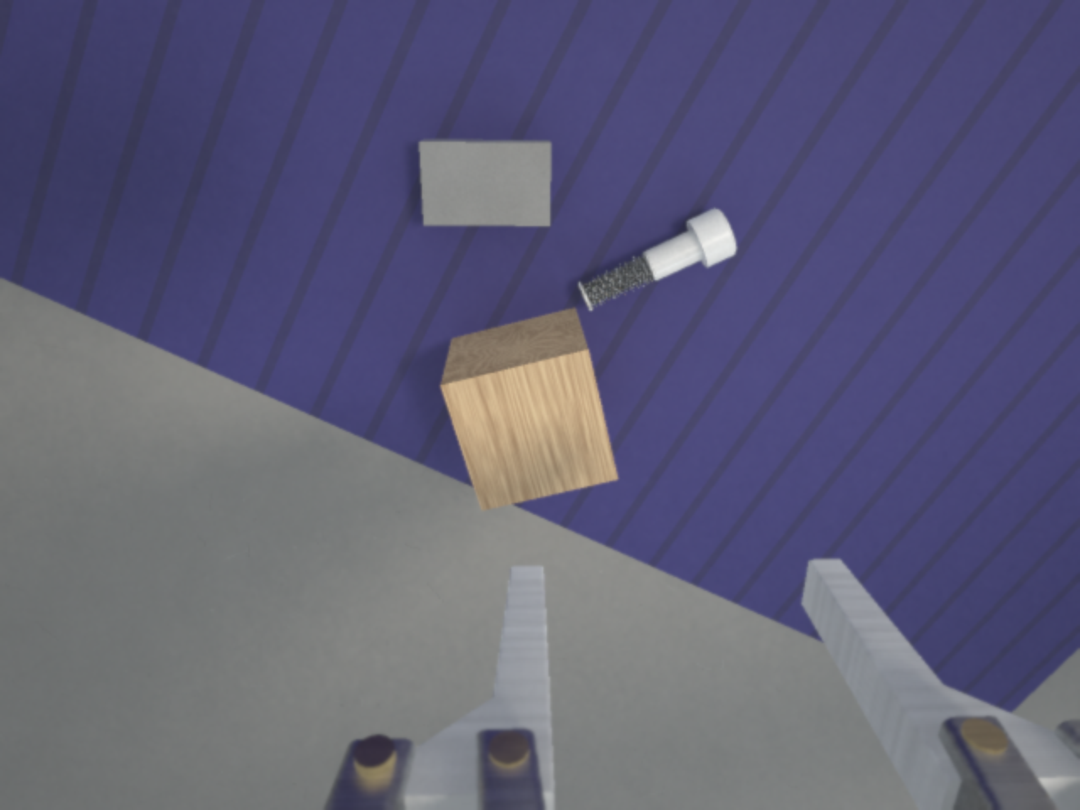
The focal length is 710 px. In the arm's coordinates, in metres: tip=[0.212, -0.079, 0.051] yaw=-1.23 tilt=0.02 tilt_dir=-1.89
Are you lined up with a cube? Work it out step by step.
Cube: at (527, 410)
Going straight down, the gripper lands at: (591, 339)
Error right in the image ~ -0.023 m
Error up in the image ~ -0.007 m
Image right, in the arm's axes = (cos(yaw), sin(yaw)) = (cos(-1.23), sin(-1.23)) = (0.334, -0.942)
Image up, in the arm's axes = (-sin(yaw), cos(yaw)) = (0.942, 0.334)
Move = error right * image right + error up * image up = -0.023 * (0.334, -0.942) + (-0.007) * (0.942, 0.334) = (-0.014, 0.019) m
Target = tip + move = (0.212, -0.079) + (-0.014, 0.019) = (0.198, -0.060) m
Distance to move = sqrt((-0.014)**2 + 0.019**2) = 0.024 m
Lined up (within 0.02 m)? 0.024 >= 0.02, so no
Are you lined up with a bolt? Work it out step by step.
Bolt: at (667, 257)
Going straight down, the gripper lands at: (591, 339)
Error right in the image ~ 0.021 m
Error up in the image ~ 0.030 m
Image right, in the arm's axes = (cos(yaw), sin(yaw)) = (cos(-1.23), sin(-1.23)) = (0.334, -0.942)
Image up, in the arm's axes = (-sin(yaw), cos(yaw)) = (0.942, 0.334)
Move = error right * image right + error up * image up = 0.021 * (0.334, -0.942) + 0.030 * (0.942, 0.334) = (0.035, -0.010) m
Target = tip + move = (0.212, -0.079) + (0.035, -0.010) = (0.247, -0.089) m
Distance to move = sqrt(0.035**2 + (-0.010)**2) = 0.036 m
Lined up (within 0.02 m)? 0.036 >= 0.02, so no
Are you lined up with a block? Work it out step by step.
Block: at (485, 183)
Going straight down, the gripper lands at: (591, 339)
Error right in the image ~ -0.033 m
Error up in the image ~ 0.052 m
Image right, in the arm's axes = (cos(yaw), sin(yaw)) = (cos(-1.23), sin(-1.23)) = (0.334, -0.942)
Image up, in the arm's axes = (-sin(yaw), cos(yaw)) = (0.942, 0.334)
Move = error right * image right + error up * image up = -0.033 * (0.334, -0.942) + 0.052 * (0.942, 0.334) = (0.038, 0.048) m
Target = tip + move = (0.212, -0.079) + (0.038, 0.048) = (0.250, -0.031) m
Distance to move = sqrt(0.038**2 + 0.048**2) = 0.061 m
Lined up (within 0.02 m)? 0.061 >= 0.02, so no
